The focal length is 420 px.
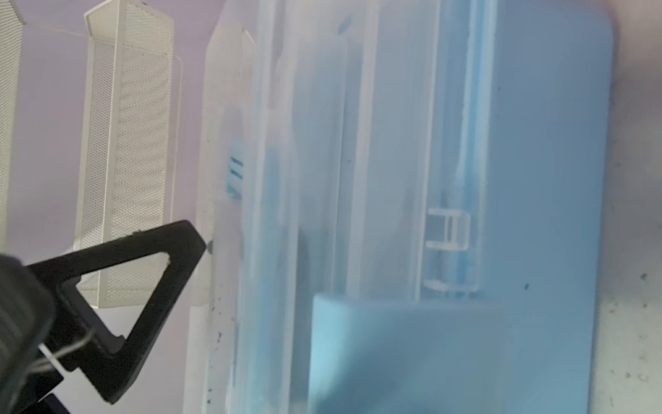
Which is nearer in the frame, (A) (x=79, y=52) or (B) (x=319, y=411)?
(B) (x=319, y=411)

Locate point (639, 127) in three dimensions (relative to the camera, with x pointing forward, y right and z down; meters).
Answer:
(0.140, 0.108, -0.026)

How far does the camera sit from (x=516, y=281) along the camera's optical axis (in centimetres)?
13.2

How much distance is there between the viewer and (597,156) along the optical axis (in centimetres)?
14.7

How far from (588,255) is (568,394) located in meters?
0.048

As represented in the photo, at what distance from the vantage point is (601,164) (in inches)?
5.84

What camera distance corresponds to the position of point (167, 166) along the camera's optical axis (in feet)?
1.807

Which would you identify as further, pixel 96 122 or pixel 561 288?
pixel 96 122

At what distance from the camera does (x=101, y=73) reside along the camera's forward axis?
1.862 ft

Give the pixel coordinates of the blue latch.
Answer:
[408,377]

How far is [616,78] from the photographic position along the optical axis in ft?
0.490

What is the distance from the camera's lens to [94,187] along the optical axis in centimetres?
56.2

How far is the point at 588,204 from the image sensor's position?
14.6cm

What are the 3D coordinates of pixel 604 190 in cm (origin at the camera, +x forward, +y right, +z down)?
(15.0, 10.3, -0.6)

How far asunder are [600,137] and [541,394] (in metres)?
0.089

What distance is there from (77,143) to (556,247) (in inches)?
24.12

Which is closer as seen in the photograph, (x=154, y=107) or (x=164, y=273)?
(x=164, y=273)

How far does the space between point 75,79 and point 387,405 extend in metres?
0.639
